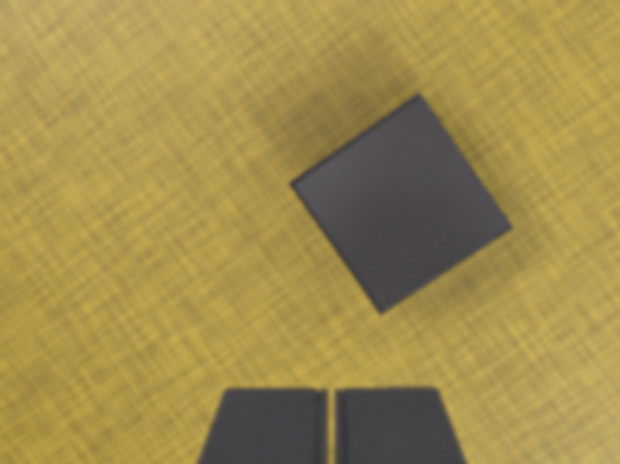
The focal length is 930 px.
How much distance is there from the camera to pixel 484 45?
0.212 metres

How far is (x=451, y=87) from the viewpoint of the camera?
0.214 meters

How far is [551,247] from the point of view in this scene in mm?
217

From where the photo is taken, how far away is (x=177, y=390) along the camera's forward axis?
9.22 inches

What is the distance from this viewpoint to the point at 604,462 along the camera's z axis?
0.224m

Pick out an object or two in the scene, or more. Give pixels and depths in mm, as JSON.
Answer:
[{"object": "block", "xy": [400, 205], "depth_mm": 200}]
